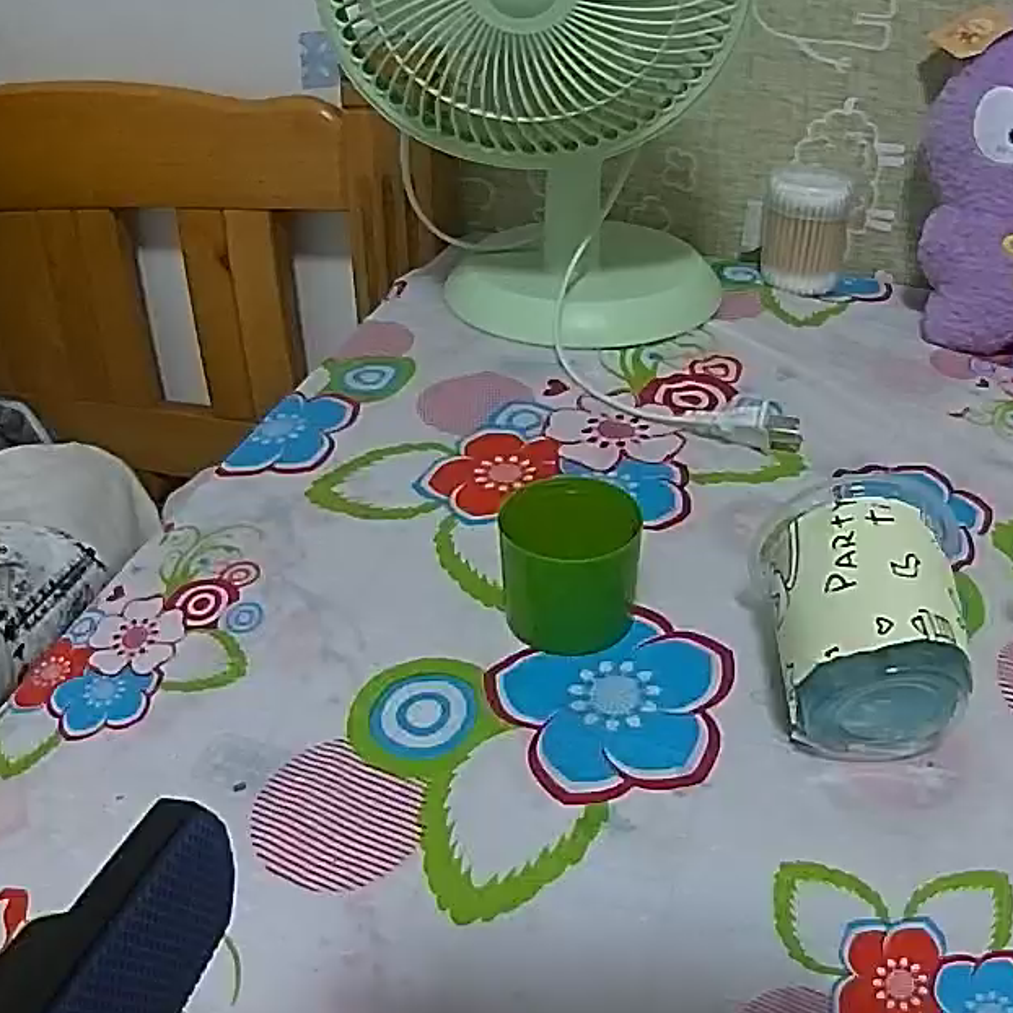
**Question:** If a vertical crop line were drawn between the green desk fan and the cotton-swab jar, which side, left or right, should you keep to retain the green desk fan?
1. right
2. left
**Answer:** 2.

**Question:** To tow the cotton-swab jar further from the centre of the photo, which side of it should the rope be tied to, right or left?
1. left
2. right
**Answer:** 2.

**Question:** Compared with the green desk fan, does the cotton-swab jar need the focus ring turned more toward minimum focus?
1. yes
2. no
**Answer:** 2.

